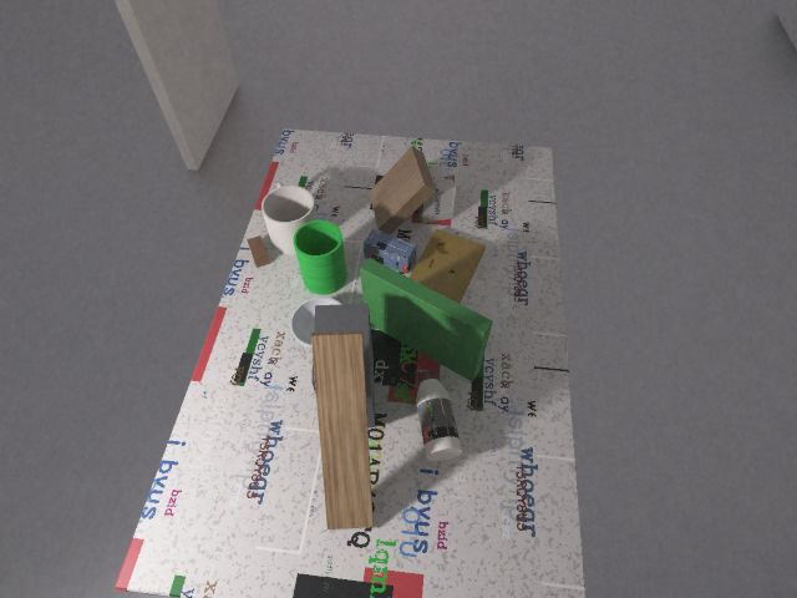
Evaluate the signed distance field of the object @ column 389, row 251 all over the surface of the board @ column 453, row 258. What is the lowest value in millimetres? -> 8
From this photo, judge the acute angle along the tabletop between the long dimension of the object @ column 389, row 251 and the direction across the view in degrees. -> 25
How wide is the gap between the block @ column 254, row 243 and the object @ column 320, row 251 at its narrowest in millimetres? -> 60
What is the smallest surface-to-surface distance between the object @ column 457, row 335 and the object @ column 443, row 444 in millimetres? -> 24
